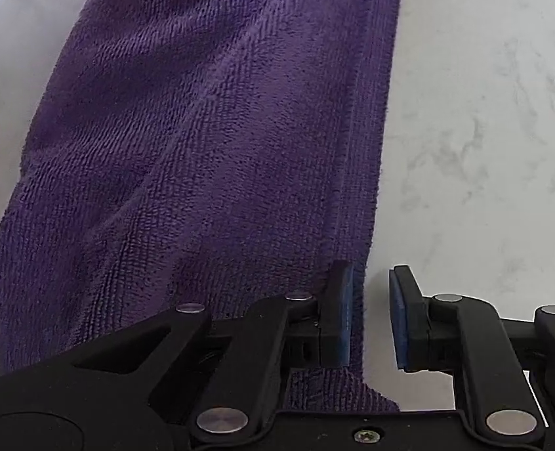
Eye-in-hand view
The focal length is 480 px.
Q1. What distance separates point (183, 369) from the camera?
A1. 3 inches

Q2. Is the camera more than 2.5 inches away from point (107, 287)? Answer yes or no.
A2. yes

Q3. Which one's nearer, point (188, 285) or point (376, 127)?
A3. point (188, 285)

Q4. What's the length of the vector from point (313, 183) to point (183, 369)?
A4. 4 inches

Q5. Please tell me the depth of point (304, 125) as seen from the camera.
A5. 7 inches

Q6. Compute the depth of point (313, 183) in camera coordinates.
A6. 6 inches

